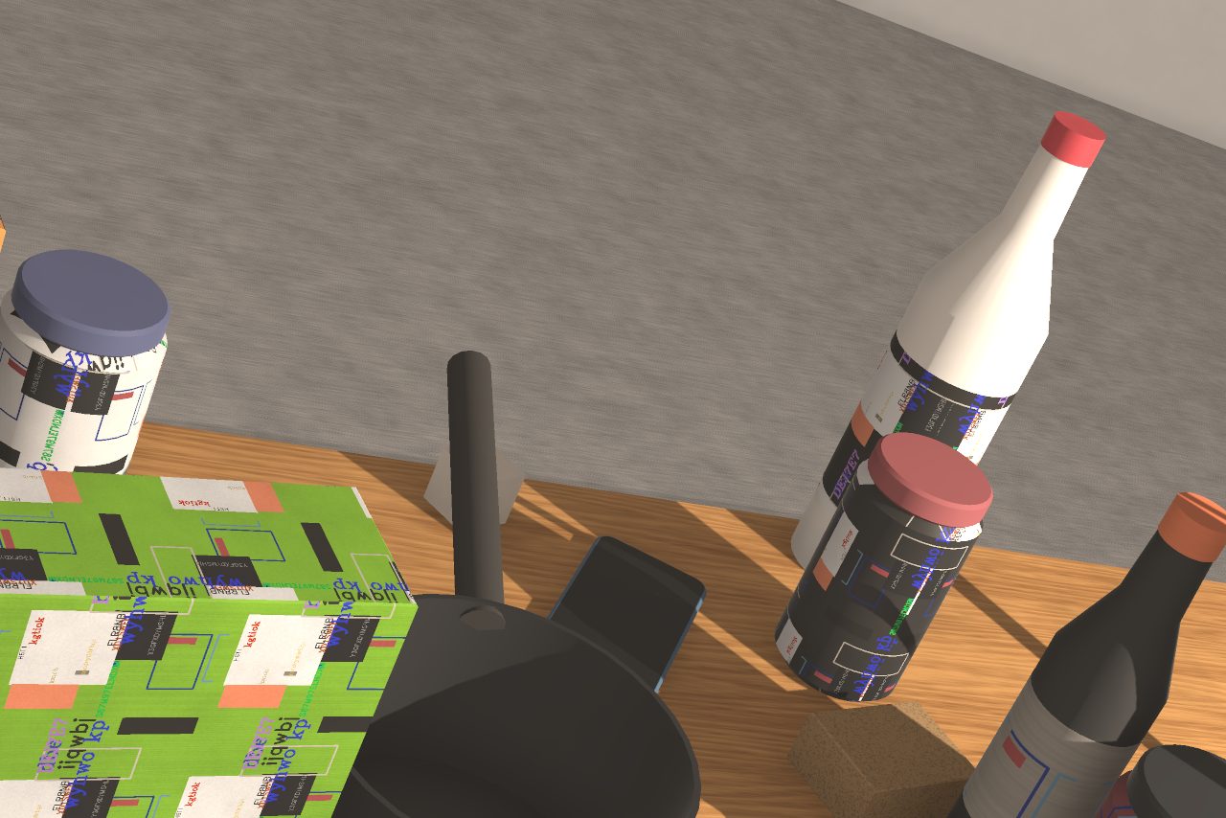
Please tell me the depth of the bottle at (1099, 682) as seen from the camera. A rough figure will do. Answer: 1031 millimeters
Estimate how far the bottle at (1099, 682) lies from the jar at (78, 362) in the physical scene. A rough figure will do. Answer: 494 millimeters
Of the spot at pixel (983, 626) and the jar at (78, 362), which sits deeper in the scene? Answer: the spot at pixel (983, 626)
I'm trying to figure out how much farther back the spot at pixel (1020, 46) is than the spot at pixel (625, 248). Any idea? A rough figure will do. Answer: 1393 millimeters
